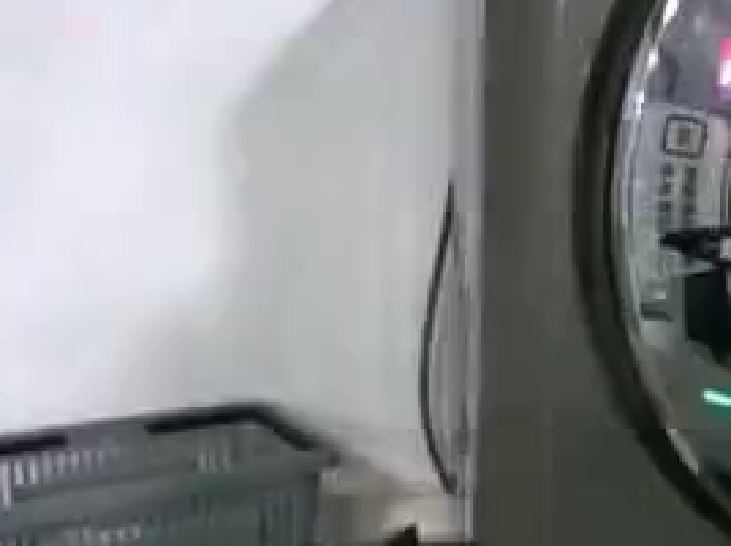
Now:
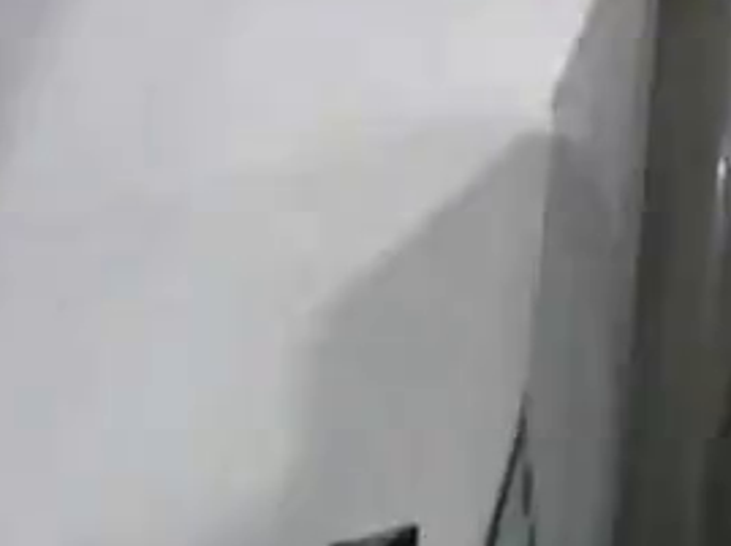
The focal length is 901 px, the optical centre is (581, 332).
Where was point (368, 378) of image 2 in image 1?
[292, 163]
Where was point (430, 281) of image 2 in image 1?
[345, 59]
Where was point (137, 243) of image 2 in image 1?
[34, 36]
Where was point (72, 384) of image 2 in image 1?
out of view
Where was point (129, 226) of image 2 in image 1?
[23, 19]
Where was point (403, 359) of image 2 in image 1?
[326, 142]
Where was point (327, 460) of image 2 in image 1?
[261, 247]
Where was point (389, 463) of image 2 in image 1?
[324, 246]
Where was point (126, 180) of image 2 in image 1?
out of view
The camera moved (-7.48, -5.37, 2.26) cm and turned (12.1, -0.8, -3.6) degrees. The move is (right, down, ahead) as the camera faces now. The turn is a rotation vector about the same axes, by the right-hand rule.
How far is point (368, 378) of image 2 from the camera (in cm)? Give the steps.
Same point in image 1: (292, 163)
Lens distortion: small
Without the rotation = (292, 163) rotated by (-12.1, 0.8, 3.6) degrees = (316, 338)
Disparity in x = 316 - 368 = -52 px
Pixels from centre = 316 - 581 = -265 px
Depth = (focal length * move right - pixels from centre * move ahead) / disparity = (901 * (-7.48) - (-265) * 2.26) / (-52) = (-6739.48 - (-598.9)) / (-52) = -6140.58 / (-52) = 118.1 cm
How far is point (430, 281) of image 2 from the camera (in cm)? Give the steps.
Same point in image 1: (345, 59)
Lens distortion: small
Without the rotation = (345, 59) rotated by (-12.1, 0.8, 3.6) degrees = (379, 244)
Disparity in x = 379 - 430 = -51 px
Pixels from centre = 379 - 581 = -202 px
Depth = (focal length * move right - pixels from centre * move ahead) / disparity = (901 * (-7.48) - (-202) * 2.26) / (-51) = (-6739.48 - (-456.52)) / (-51) = -6282.96 / (-51) = 123.2 cm
